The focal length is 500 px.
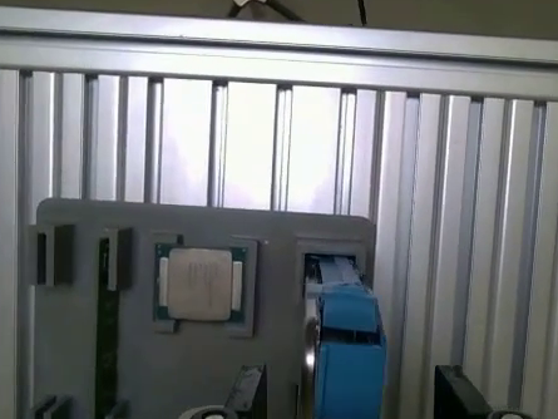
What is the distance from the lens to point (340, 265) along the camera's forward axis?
0.233 meters

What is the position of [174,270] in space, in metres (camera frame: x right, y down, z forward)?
(-0.059, 0.035, 0.288)

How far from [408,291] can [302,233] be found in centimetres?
7.6

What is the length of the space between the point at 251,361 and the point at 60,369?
119 mm

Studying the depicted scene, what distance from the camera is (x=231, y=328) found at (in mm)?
294

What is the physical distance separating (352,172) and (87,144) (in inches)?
6.45

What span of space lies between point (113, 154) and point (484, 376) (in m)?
0.270

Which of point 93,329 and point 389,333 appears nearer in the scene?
point 93,329

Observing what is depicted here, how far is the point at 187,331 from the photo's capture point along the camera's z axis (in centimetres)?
30.1

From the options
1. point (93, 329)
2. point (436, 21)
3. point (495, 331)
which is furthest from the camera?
point (436, 21)

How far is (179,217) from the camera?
0.300m

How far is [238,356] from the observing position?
0.301 m

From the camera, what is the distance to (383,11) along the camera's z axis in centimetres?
105.7

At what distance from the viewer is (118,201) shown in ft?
0.999

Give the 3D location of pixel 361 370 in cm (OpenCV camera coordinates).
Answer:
(2.6, 5.0, 15.0)

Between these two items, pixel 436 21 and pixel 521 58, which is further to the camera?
pixel 436 21

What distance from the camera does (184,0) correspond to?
1.060 m

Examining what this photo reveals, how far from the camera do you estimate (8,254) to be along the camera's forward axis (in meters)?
0.316

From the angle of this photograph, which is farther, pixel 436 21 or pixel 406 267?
pixel 436 21

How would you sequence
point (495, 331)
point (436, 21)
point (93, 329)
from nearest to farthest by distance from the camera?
point (93, 329) → point (495, 331) → point (436, 21)

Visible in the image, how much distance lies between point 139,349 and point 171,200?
0.093 metres

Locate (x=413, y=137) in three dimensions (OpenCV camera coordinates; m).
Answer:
(0.083, -0.044, 0.302)
